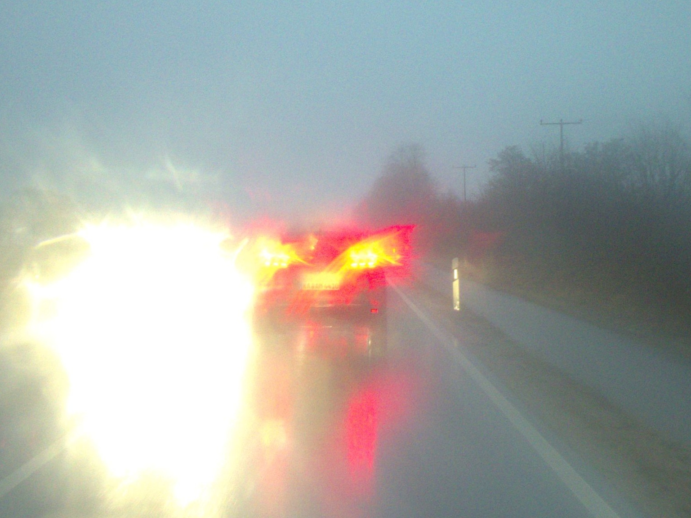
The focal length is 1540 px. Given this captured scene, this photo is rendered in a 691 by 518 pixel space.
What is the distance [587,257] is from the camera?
42.9m

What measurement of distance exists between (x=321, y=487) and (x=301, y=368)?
1.46 metres

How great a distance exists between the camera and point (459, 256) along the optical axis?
102 ft

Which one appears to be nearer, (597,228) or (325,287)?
(325,287)

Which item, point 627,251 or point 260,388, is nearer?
point 260,388

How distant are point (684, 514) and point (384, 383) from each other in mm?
10180

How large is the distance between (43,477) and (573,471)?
11.1ft

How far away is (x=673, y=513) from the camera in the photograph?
8865 mm

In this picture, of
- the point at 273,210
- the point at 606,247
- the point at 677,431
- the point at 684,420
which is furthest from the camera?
the point at 606,247

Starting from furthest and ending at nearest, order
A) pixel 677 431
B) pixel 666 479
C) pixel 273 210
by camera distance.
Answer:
pixel 273 210 > pixel 677 431 > pixel 666 479

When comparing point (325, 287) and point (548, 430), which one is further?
point (325, 287)

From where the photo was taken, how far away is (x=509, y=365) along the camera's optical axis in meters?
19.1

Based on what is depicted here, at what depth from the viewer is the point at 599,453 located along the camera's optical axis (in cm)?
1145

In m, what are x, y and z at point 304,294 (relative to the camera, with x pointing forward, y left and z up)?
(18.79, 0.50, -0.42)

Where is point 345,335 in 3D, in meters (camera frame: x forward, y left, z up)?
(18.96, -0.01, -0.93)

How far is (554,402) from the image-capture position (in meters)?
14.9

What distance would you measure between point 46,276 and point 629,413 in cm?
1922

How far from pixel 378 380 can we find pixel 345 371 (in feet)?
1.37

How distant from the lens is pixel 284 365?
19055mm

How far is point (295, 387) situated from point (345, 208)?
2263 mm

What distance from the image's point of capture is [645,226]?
3445 cm

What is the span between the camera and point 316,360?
18.8 m

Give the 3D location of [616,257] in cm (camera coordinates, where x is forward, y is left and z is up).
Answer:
(3580, -630, 4)
